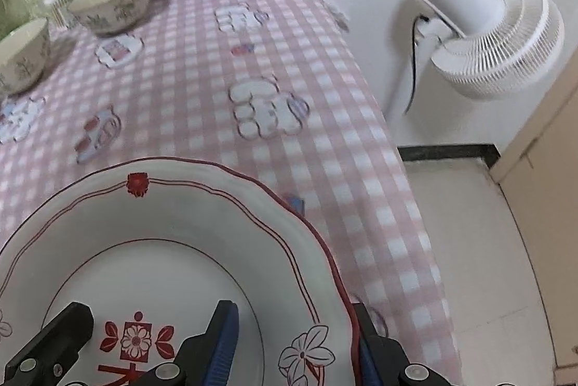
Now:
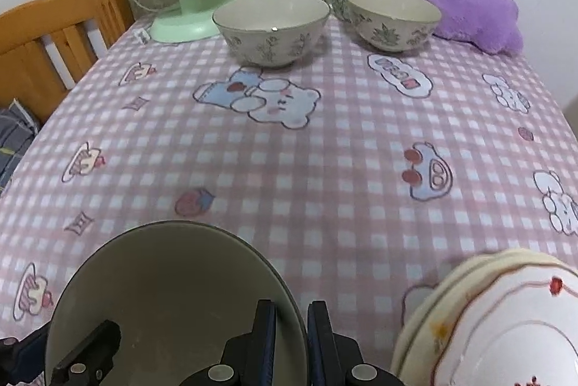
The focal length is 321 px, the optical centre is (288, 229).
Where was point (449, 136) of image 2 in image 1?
[135, 89]
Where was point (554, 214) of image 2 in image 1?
[248, 120]
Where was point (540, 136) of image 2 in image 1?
[267, 44]
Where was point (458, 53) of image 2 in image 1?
[199, 0]
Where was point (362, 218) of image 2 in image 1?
[39, 195]
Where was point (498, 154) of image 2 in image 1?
[187, 84]
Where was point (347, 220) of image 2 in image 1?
[29, 201]
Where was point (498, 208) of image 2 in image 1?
[159, 140]
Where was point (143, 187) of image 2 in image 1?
out of view
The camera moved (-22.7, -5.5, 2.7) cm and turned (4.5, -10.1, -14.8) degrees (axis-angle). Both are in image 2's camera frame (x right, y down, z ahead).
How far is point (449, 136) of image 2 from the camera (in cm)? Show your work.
In image 1: (135, 89)
Lens distortion: too large to triangulate
Depth by eye ≈ 28.2 cm
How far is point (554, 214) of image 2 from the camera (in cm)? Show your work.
In image 1: (248, 120)
Lens distortion: too large to triangulate
Depth by eye ≈ 23.4 cm
